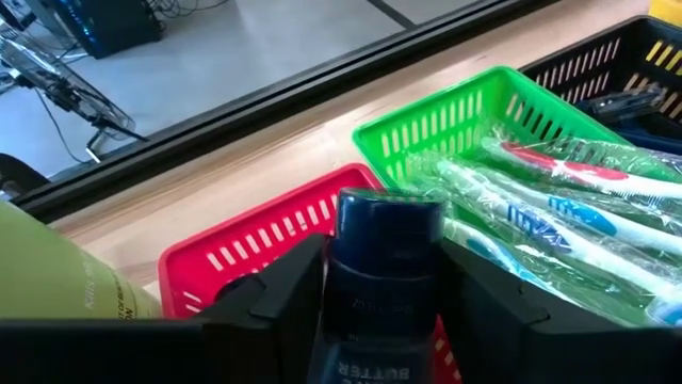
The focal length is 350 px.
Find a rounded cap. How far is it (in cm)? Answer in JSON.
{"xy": [389, 222], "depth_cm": 8.3}
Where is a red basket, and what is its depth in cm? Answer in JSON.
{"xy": [232, 250], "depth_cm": 17.8}
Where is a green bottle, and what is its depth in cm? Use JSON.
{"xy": [60, 284], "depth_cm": 10.5}
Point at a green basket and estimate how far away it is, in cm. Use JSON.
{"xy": [437, 124], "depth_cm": 21.7}
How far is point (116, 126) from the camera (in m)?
1.386
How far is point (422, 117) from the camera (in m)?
0.211
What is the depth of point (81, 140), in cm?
168.4
